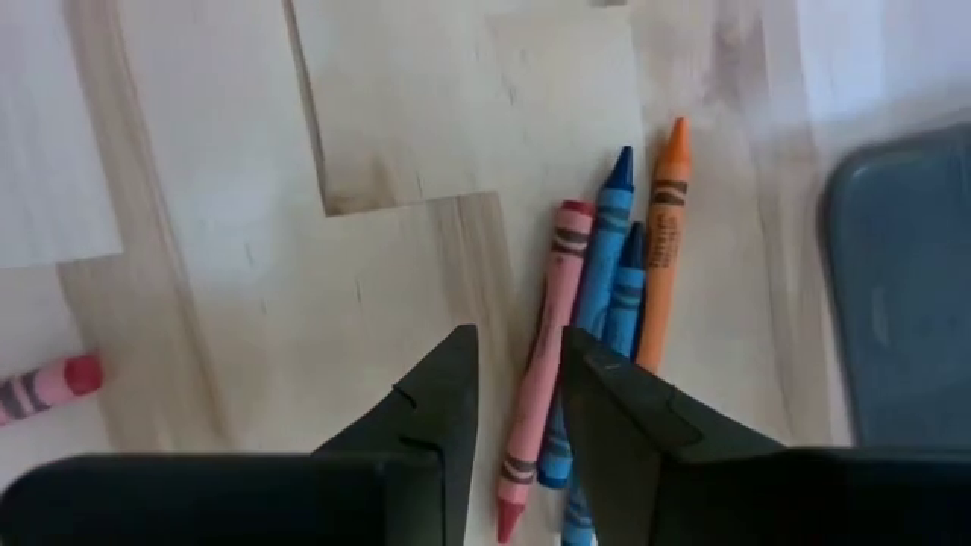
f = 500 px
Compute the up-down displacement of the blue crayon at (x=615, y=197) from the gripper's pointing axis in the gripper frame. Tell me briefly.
Moving 0.028 metres up aligns it.
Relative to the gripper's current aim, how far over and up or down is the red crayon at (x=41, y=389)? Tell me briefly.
0.102 metres left and 0.003 metres down, roughly.
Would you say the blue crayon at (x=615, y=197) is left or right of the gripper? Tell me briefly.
Pretty sure it's right.
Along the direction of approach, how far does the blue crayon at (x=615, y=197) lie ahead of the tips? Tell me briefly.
0.034 metres ahead.
